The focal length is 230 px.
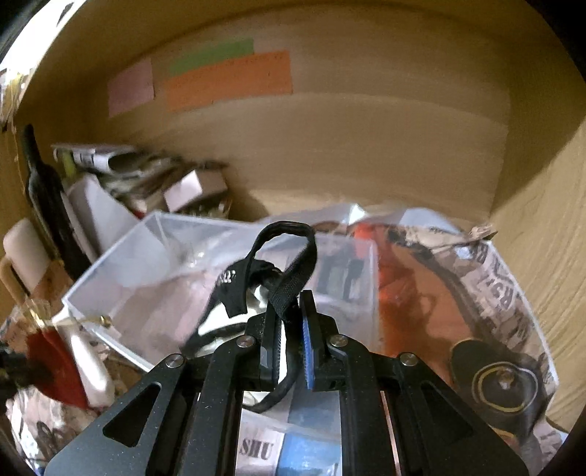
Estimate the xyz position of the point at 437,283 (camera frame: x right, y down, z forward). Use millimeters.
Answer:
(183, 49, 229)

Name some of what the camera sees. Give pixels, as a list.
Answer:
- clear plastic box [154, 256]

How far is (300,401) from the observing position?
5.71 inches

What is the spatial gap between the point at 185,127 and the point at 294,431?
39.3 cm

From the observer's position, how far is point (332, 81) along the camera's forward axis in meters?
0.223

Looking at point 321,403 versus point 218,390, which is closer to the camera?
point 218,390

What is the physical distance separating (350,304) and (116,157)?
36.7 cm

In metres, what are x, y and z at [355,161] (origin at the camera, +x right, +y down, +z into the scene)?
(0.090, -0.109, 0.279)

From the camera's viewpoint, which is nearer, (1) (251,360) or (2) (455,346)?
(1) (251,360)

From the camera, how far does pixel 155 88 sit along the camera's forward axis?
0.266 meters

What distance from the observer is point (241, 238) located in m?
0.227

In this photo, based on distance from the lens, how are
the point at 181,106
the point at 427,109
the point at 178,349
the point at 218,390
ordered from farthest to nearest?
1. the point at 181,106
2. the point at 427,109
3. the point at 178,349
4. the point at 218,390

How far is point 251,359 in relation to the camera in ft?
0.236

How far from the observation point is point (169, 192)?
0.965 feet

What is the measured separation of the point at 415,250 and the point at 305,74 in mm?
289

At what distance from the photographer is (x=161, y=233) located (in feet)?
0.844

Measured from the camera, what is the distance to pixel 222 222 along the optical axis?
0.222m

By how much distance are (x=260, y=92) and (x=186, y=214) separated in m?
0.201
